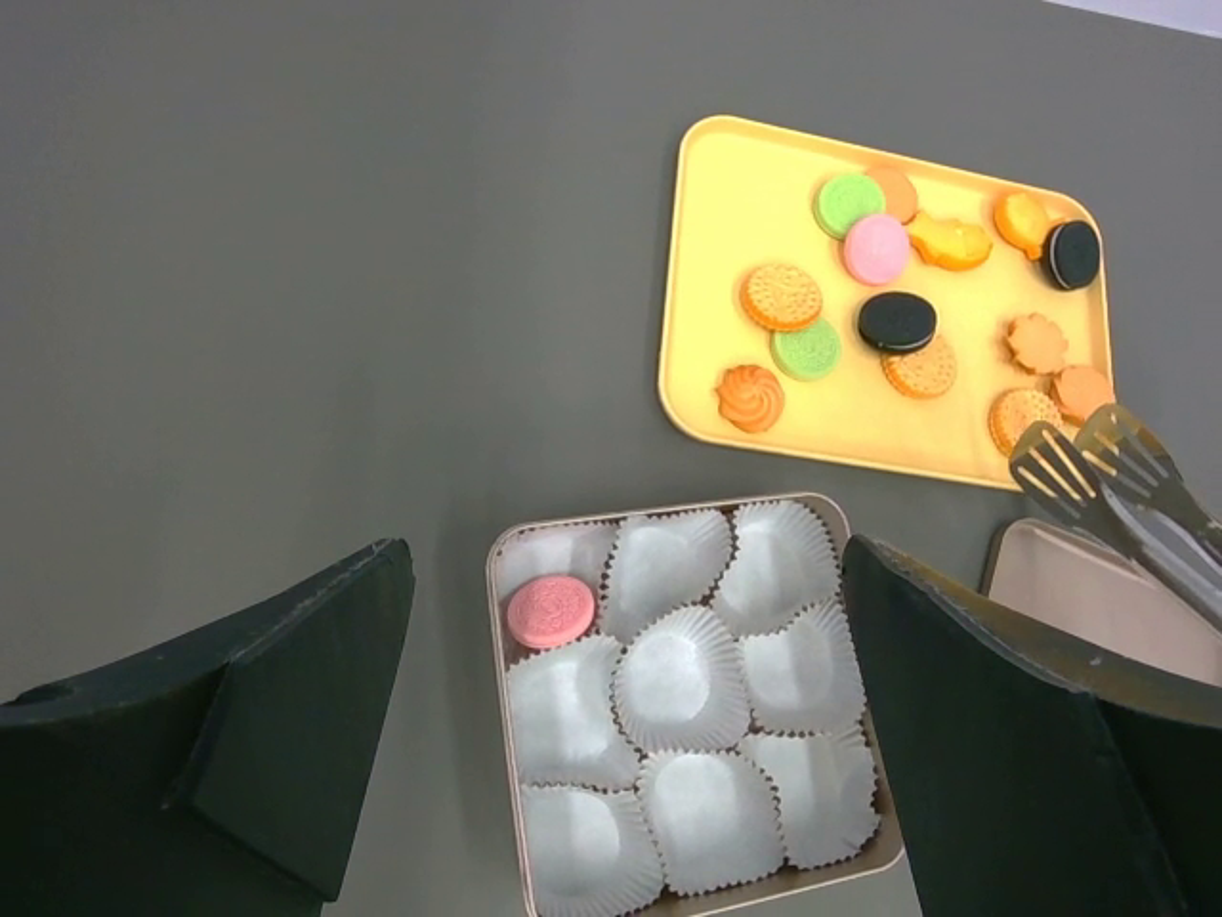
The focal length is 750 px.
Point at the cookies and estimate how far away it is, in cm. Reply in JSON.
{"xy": [898, 321], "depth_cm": 45.2}
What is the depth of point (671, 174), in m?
0.467
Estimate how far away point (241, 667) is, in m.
0.087
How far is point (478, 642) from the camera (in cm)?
38.4
